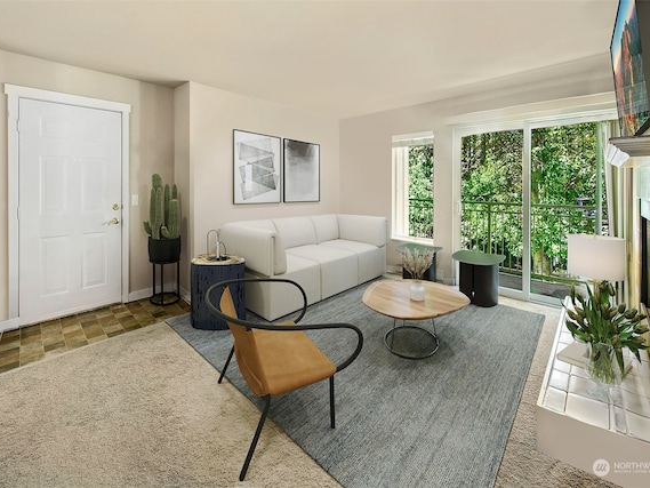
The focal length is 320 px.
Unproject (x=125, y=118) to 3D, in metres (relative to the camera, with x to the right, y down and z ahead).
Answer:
(-2.23, -1.40, 3.42)

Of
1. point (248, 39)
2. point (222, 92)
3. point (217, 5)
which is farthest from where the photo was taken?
point (222, 92)

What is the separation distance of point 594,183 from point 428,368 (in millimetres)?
2716

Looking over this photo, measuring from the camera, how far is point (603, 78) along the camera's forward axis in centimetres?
315

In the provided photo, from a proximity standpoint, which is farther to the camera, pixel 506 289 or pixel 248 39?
pixel 506 289

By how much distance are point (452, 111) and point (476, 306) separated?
2.49 m

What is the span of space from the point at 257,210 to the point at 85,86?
224 centimetres

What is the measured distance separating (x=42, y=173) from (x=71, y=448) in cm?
265

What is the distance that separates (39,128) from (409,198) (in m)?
4.50

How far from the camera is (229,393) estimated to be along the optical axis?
2.00 meters

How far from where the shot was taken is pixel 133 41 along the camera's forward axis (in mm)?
2566

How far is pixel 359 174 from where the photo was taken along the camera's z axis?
527 cm

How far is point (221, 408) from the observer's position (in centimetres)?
186

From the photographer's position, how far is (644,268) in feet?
5.97

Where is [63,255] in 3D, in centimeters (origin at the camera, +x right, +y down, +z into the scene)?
(-269, 12, 314)

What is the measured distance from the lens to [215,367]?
2.29 metres

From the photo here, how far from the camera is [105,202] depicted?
11.1 feet

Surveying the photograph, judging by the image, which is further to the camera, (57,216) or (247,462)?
(57,216)

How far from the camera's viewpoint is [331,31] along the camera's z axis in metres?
2.44

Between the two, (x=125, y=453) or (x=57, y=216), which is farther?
(x=57, y=216)

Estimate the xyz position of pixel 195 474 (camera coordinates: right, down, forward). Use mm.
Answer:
(-591, 1053, 1418)

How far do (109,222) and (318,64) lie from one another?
2793mm

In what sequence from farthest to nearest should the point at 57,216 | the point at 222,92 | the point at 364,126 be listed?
the point at 364,126
the point at 222,92
the point at 57,216
